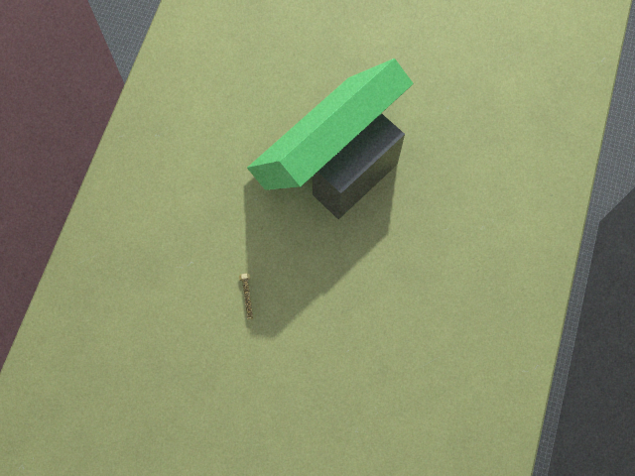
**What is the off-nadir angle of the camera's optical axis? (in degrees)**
roughly 19°

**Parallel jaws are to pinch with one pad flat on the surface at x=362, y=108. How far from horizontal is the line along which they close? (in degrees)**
roughly 62°

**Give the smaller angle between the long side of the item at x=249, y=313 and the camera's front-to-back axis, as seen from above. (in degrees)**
roughly 10°

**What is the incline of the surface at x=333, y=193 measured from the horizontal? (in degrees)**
roughly 89°

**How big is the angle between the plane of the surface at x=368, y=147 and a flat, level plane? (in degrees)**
roughly 0°

